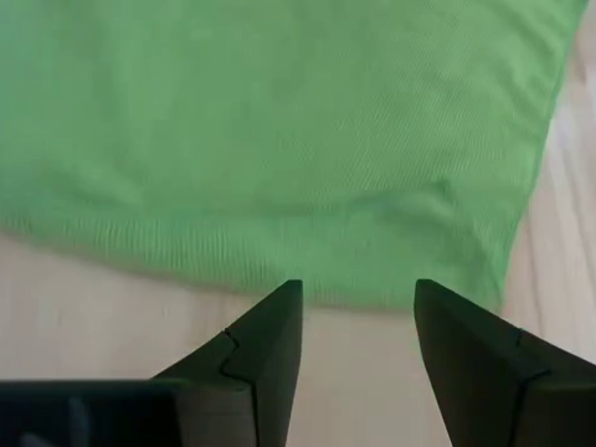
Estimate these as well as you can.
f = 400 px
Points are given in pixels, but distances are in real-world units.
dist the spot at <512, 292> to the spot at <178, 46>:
21.6 cm
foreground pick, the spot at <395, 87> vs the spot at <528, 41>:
The spot at <395, 87>
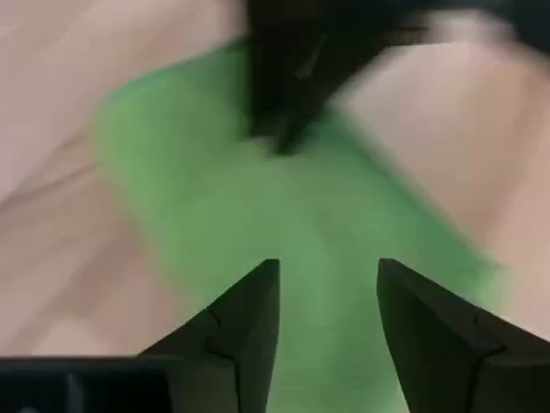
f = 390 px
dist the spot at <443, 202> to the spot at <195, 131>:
12.3 cm
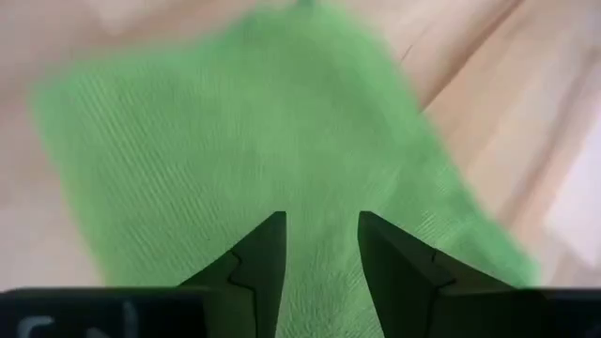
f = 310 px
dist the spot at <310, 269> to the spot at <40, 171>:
11.9 cm
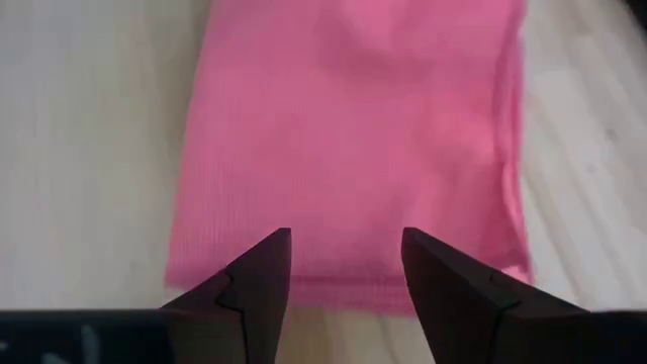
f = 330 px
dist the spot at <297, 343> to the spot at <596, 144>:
19.8 cm
